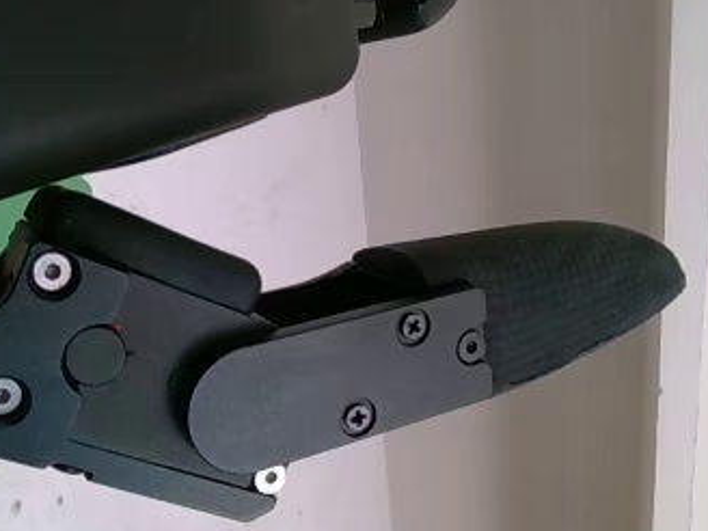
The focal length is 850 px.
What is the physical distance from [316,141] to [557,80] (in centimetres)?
18.8

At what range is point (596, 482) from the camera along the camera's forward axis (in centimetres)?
70.0

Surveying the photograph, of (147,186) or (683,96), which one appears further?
(683,96)

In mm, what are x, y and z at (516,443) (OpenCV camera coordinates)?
(131, 145, 700)

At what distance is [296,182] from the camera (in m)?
0.53

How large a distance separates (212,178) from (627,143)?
0.34 metres

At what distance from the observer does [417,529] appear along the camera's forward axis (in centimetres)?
74.0

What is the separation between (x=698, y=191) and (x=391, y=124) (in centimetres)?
22.1

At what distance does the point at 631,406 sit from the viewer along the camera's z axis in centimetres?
67.4

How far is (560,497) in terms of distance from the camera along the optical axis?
71.0 cm

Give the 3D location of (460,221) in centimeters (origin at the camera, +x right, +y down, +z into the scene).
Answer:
(8.1, -3.4, 66.4)

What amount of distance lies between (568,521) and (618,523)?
0.04m

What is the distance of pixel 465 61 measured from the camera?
2.067ft

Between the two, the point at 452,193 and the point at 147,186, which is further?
the point at 452,193

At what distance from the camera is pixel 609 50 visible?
612 millimetres

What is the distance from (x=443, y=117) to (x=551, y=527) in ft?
1.16

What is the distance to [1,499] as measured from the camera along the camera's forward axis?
256 millimetres

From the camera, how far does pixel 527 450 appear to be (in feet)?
2.30

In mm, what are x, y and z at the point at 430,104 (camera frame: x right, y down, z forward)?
(56, -121, 642)

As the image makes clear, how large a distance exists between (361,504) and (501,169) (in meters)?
0.28
